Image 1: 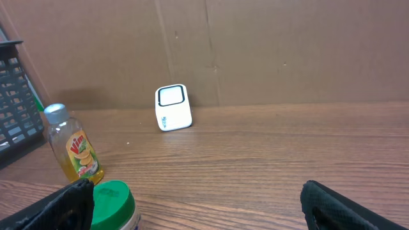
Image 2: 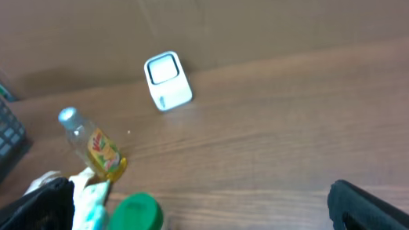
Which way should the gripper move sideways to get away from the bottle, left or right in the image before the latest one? right
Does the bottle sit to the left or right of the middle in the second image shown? left
